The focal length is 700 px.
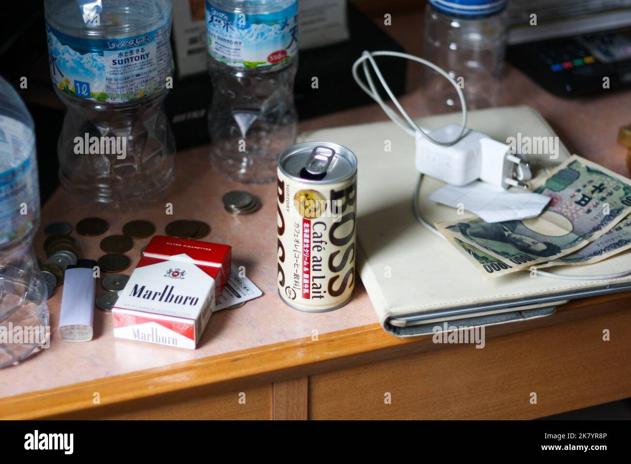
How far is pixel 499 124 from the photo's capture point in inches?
37.7

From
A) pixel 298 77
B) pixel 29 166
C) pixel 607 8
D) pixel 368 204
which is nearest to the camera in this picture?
pixel 29 166

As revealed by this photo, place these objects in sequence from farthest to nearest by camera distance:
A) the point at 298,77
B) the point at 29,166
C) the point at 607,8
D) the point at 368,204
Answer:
the point at 607,8 > the point at 298,77 > the point at 368,204 > the point at 29,166

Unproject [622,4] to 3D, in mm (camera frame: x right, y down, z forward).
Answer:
(537, -399, 1229)

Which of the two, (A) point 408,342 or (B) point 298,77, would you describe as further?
(B) point 298,77

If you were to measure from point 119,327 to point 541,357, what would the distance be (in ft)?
1.54

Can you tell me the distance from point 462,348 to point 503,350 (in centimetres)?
5

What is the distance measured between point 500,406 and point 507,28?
65 cm

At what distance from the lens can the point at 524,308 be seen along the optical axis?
2.32 feet

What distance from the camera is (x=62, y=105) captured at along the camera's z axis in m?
0.97

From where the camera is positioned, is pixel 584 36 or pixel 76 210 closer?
pixel 76 210

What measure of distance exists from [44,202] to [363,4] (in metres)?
0.72

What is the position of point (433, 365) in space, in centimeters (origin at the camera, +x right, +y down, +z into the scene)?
(13, 14, 75)

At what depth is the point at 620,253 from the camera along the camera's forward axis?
29.4 inches

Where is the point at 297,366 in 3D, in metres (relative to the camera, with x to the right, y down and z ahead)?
(-0.02, 0.13, 0.67)

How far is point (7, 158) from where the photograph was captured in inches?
26.2

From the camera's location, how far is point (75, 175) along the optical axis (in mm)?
893

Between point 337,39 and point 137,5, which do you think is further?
point 337,39

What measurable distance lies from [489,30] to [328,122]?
354 mm

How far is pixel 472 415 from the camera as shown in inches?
32.2

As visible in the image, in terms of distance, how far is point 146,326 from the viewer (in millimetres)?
657

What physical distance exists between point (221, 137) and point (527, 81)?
51 centimetres
